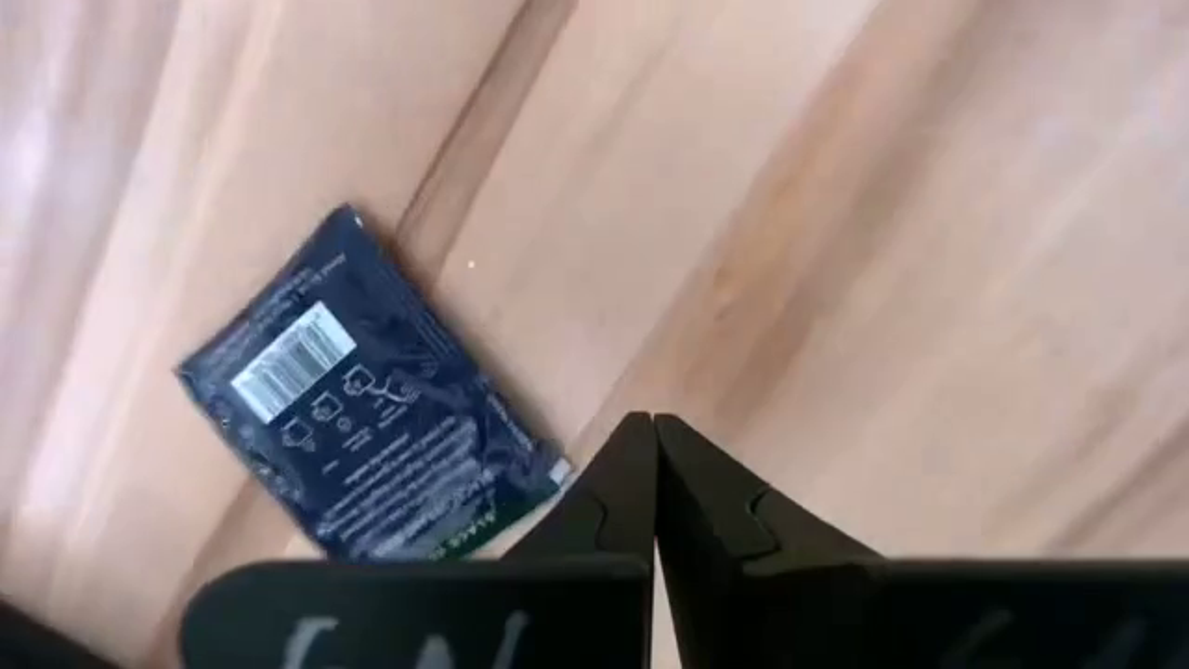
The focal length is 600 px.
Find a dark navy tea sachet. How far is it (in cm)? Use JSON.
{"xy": [363, 402], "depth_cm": 12.9}
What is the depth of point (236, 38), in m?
0.114
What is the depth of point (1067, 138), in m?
0.101
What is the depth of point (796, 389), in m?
0.120
